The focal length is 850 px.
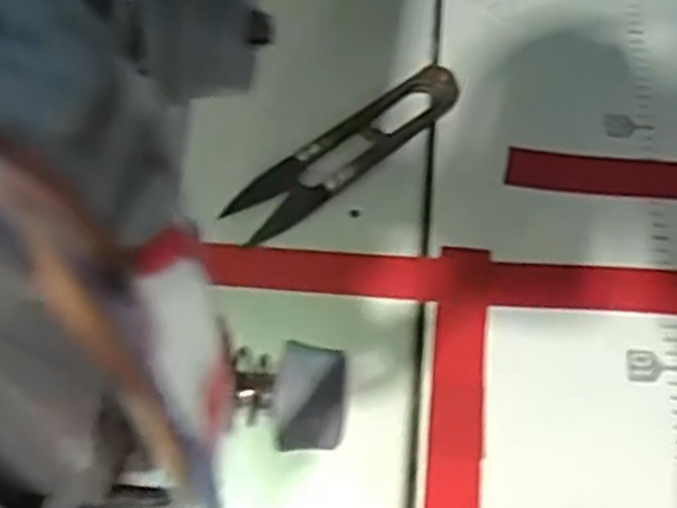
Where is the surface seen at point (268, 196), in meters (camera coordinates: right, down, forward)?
(-0.024, -0.020, 0.300)

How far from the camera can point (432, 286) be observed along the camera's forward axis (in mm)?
285

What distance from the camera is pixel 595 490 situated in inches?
9.94

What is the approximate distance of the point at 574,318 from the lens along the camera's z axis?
0.917 feet

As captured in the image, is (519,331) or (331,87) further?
(331,87)

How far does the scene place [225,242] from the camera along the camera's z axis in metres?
0.294

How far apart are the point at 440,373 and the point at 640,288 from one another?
0.076m

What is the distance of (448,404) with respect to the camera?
268mm

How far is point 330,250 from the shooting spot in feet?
0.958

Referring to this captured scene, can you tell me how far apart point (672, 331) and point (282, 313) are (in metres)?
0.129

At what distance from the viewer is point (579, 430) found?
0.861 feet

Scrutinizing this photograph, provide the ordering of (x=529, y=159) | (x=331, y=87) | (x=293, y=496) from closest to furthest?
1. (x=293, y=496)
2. (x=529, y=159)
3. (x=331, y=87)

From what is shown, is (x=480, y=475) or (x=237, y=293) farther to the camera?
(x=237, y=293)

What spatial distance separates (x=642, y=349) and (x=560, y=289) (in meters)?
0.033

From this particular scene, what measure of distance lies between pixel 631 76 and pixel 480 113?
6.4 cm

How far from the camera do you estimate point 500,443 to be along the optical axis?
0.852 ft

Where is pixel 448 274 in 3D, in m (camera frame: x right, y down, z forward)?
(0.037, 0.007, 0.287)

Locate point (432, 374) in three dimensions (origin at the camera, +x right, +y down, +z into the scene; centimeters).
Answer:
(3.0, 3.9, 27.3)

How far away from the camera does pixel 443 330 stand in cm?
27.9

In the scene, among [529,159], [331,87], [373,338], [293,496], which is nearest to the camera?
[293,496]

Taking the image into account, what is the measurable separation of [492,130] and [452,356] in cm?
9.3

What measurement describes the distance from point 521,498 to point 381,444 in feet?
0.146

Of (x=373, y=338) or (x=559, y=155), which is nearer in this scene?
(x=373, y=338)
